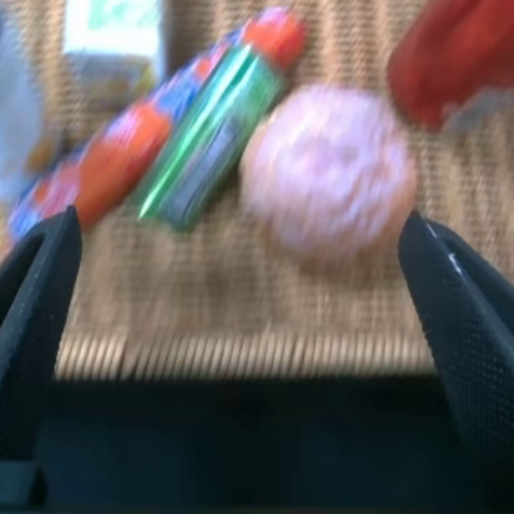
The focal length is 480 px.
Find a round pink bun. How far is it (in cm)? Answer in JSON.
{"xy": [328, 189], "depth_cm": 17.9}
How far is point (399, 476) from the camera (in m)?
0.209
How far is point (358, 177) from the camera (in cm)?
17.8
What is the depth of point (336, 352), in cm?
15.8
